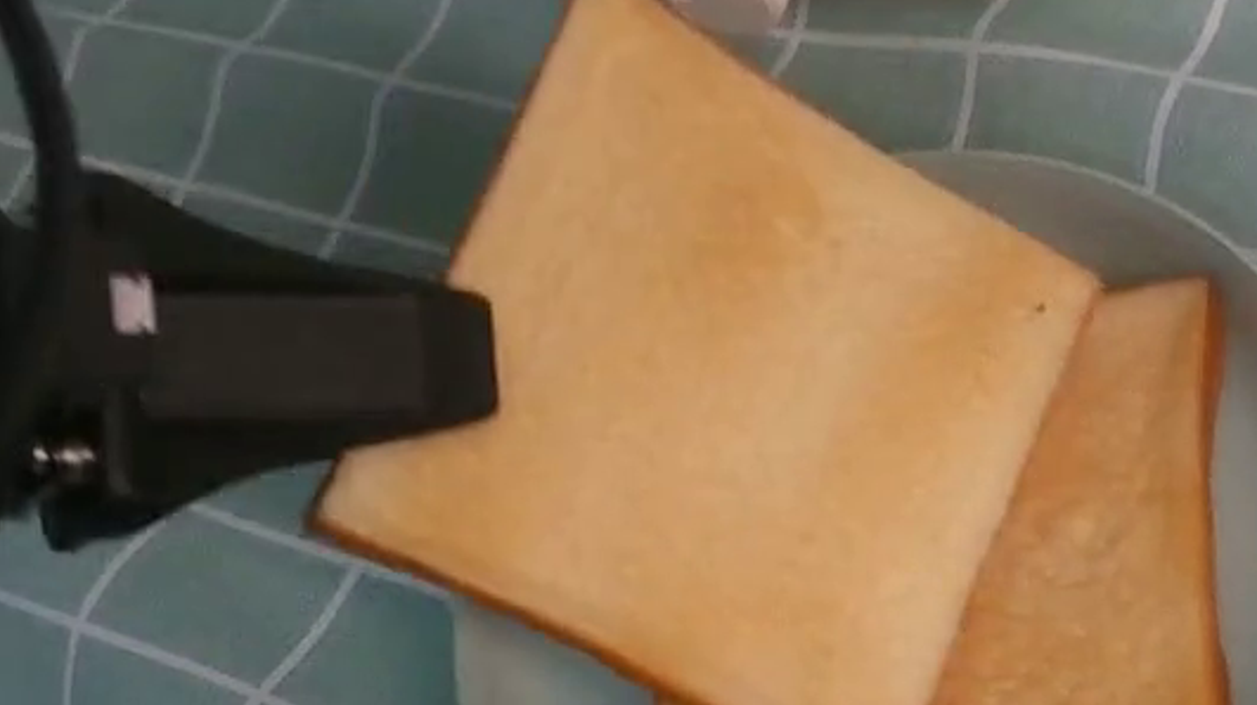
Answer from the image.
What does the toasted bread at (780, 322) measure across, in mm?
About 116 mm
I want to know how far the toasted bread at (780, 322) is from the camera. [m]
About 0.433 m
